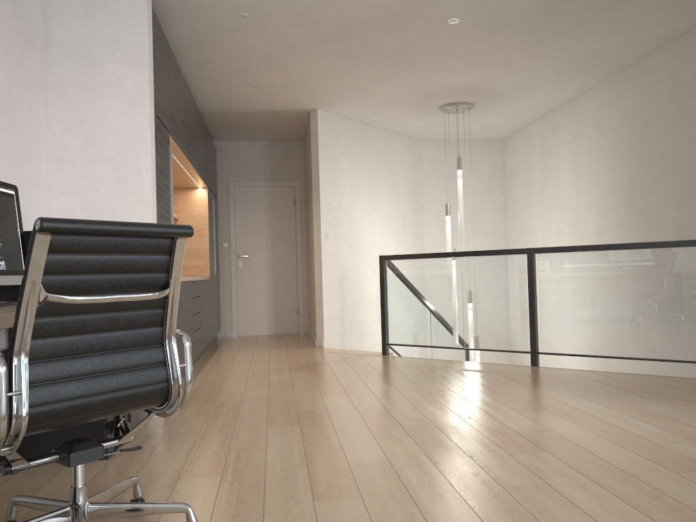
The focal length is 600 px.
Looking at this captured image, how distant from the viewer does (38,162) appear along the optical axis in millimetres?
3469

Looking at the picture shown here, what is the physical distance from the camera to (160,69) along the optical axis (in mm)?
4131

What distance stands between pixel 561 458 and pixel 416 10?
3181 millimetres

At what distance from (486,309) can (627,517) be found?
3.44 meters

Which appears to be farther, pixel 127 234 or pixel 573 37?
pixel 573 37

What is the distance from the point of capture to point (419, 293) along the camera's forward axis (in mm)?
5809

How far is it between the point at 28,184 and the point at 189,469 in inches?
72.6

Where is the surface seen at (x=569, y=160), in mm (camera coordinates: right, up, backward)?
(2512, 1146, -6843)

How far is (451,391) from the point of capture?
415cm

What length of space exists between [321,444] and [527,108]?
5.39 meters

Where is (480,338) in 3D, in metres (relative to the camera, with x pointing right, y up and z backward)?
(1.19, -0.70, -5.42)

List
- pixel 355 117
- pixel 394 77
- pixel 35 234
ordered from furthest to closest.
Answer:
1. pixel 355 117
2. pixel 394 77
3. pixel 35 234

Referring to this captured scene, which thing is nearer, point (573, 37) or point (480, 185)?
point (573, 37)

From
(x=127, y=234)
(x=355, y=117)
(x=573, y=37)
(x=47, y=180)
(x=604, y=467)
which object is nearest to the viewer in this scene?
(x=127, y=234)

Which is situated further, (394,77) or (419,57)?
(394,77)

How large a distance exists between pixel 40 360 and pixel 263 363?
4211 mm

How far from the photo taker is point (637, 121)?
556cm

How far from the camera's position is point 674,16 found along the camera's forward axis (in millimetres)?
4558

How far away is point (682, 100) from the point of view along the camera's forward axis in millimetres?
4952

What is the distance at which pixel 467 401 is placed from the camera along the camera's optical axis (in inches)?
150

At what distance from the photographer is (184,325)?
4.91 metres

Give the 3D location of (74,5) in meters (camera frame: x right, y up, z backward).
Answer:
(-1.66, 1.55, -3.65)

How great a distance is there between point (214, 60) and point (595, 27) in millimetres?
3126
